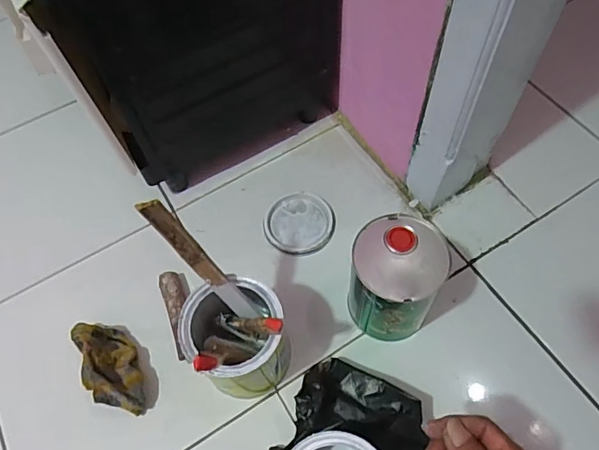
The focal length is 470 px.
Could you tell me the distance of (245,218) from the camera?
0.69 meters

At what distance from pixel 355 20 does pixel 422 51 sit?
12.1 centimetres

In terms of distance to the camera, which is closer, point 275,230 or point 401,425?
point 401,425

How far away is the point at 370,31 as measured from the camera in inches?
22.18

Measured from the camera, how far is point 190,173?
2.233ft

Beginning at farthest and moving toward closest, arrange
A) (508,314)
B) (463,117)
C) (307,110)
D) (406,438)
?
1. (307,110)
2. (508,314)
3. (463,117)
4. (406,438)

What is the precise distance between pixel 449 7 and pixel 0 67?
0.78m

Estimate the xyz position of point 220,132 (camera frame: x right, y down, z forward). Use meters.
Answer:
(-0.115, -0.134, 0.683)

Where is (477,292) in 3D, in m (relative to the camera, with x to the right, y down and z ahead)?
(0.229, 0.086, 0.603)

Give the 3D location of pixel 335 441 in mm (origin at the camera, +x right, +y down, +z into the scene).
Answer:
(32, 192, 418)

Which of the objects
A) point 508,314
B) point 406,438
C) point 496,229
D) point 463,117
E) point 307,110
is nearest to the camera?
point 406,438

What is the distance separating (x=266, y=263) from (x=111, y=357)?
9.59 inches

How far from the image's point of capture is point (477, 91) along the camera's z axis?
1.570ft

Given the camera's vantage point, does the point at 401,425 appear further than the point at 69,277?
No

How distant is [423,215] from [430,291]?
0.22 m

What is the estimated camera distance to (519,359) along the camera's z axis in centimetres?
56.7

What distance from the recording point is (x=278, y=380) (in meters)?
0.56

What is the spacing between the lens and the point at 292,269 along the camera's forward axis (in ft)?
2.06

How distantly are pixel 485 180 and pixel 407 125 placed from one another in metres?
0.16

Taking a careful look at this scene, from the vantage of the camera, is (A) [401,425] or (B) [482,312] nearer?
(A) [401,425]

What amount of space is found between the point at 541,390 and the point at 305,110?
1.622 ft

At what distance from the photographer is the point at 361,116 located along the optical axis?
0.70 m

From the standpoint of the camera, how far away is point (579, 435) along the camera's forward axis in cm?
51.9
